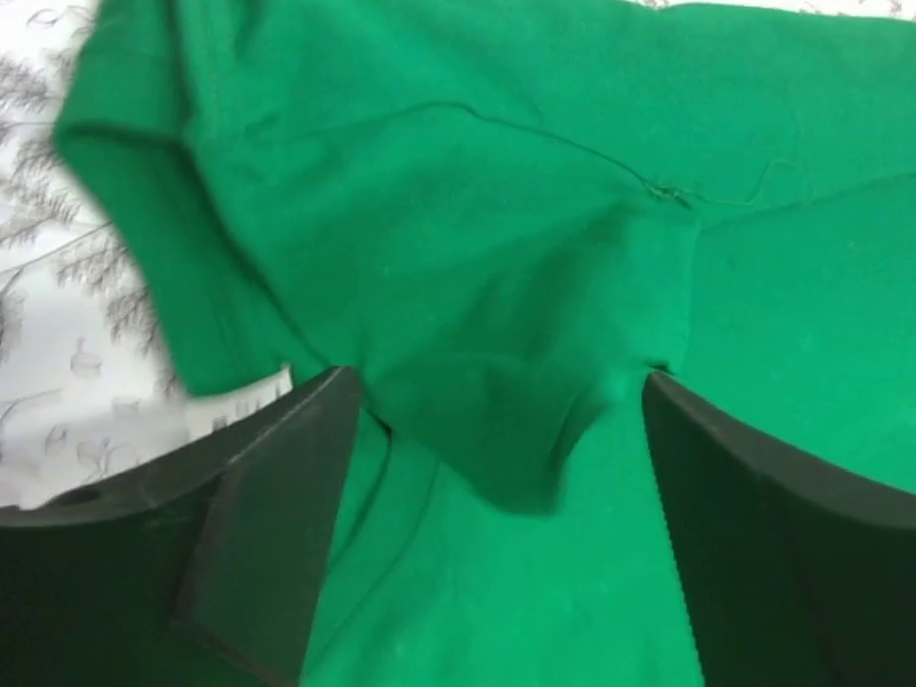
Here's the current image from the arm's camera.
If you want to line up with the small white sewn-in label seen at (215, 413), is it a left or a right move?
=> left
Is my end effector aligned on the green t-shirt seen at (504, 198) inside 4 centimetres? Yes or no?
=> Yes.
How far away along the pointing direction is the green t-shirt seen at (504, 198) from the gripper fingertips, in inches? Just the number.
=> 3.3
